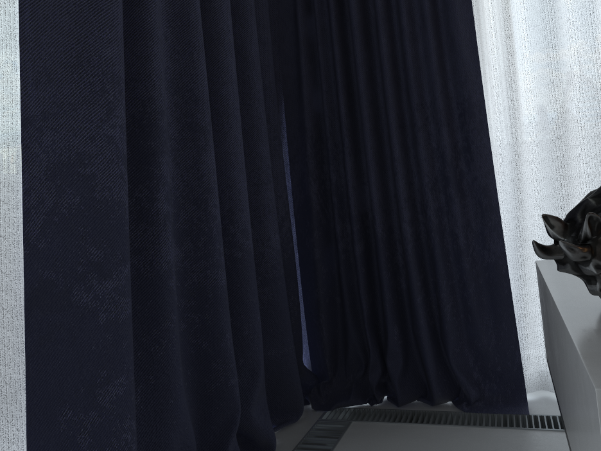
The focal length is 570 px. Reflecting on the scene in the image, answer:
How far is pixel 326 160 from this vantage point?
78.5 inches

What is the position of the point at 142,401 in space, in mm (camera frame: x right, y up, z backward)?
(-323, -358, -1205)

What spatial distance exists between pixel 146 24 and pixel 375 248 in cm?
109

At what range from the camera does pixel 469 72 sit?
1.76 meters

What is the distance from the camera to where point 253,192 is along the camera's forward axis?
1.68 m

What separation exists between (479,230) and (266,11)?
3.26 feet

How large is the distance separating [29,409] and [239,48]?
1.12m

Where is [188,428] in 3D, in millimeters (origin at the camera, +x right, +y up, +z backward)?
(-245, -442, -1292)

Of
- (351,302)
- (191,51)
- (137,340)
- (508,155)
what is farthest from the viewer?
(351,302)

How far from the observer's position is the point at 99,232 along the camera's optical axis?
3.32 feet

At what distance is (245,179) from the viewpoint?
1.52m

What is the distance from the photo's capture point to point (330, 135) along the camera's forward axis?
191 cm

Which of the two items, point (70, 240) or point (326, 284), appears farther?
point (326, 284)

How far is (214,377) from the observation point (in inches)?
53.9

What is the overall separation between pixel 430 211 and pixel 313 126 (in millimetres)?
491

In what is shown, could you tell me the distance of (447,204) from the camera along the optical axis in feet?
5.98

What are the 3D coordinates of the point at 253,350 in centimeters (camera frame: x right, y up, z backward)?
(-12, -33, -153)

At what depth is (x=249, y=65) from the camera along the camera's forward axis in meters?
1.65

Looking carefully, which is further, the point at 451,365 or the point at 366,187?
the point at 366,187

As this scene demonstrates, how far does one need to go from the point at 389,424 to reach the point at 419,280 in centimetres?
44

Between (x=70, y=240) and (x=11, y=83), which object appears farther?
(x=70, y=240)

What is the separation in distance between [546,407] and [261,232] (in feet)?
3.29

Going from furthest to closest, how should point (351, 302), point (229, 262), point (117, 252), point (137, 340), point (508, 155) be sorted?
point (351, 302) → point (508, 155) → point (229, 262) → point (137, 340) → point (117, 252)
